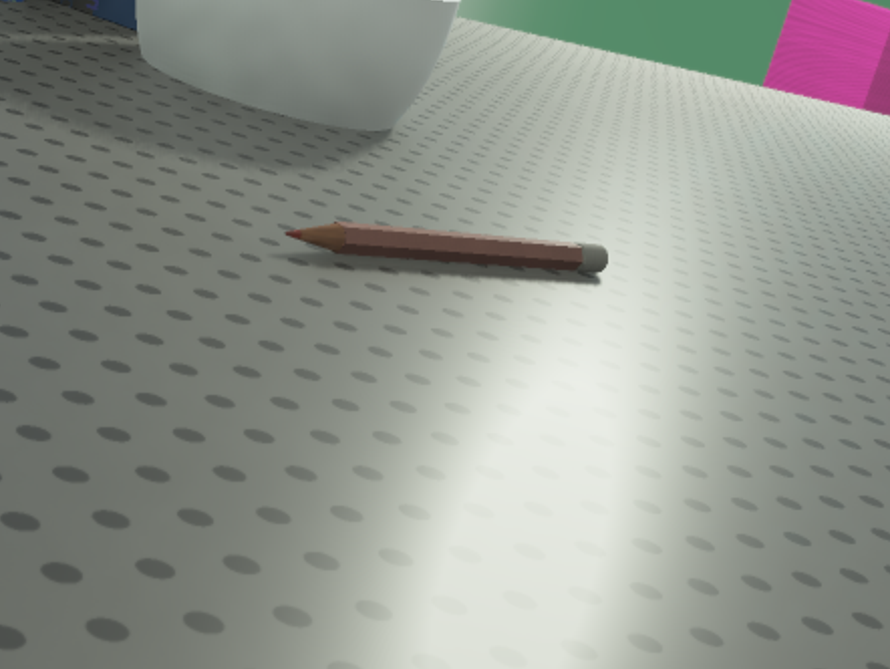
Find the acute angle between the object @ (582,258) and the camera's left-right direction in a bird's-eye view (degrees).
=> 42 degrees
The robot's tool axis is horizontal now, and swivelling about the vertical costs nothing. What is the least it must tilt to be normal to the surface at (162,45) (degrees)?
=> 20 degrees
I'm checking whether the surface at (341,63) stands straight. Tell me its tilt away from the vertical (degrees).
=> 11 degrees
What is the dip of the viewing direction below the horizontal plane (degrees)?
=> 16 degrees
